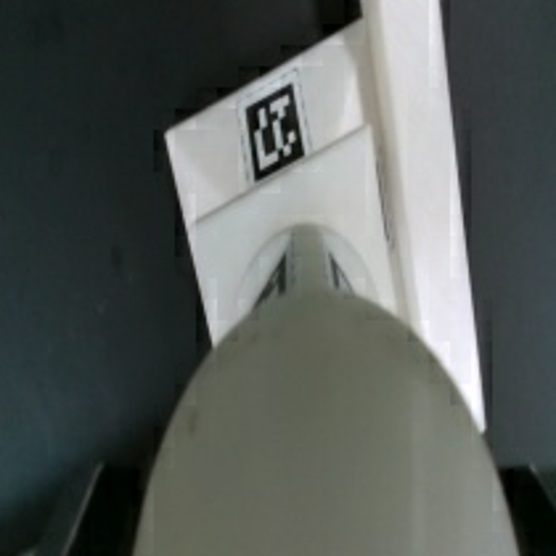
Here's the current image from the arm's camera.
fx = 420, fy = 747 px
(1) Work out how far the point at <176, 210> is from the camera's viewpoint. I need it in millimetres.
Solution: 189mm.
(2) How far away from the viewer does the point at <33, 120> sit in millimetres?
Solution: 181mm.
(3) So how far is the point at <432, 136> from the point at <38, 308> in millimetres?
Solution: 177mm.
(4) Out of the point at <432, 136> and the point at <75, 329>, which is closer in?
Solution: The point at <432, 136>.
